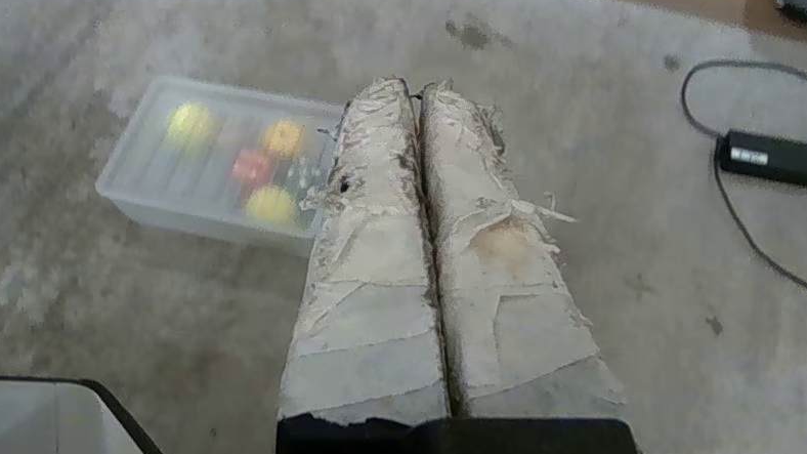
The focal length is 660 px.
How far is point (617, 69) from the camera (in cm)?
92.4
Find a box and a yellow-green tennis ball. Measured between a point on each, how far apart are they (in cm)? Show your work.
Box: pixel (220, 160), depth ≈ 80.0 cm
Yellow-green tennis ball: pixel (270, 206), depth ≈ 76.2 cm
Offset in the image plane ≈ 8.4 cm
Depth offset = 80.0 - 76.2 = 3.8 cm
Total distance = sqrt(offset in the image plane^2 + depth offset^2) = sqrt(8.4^2 + 3.8^2) = 9.2 cm
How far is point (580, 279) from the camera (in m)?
0.752
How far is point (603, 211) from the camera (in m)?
0.799
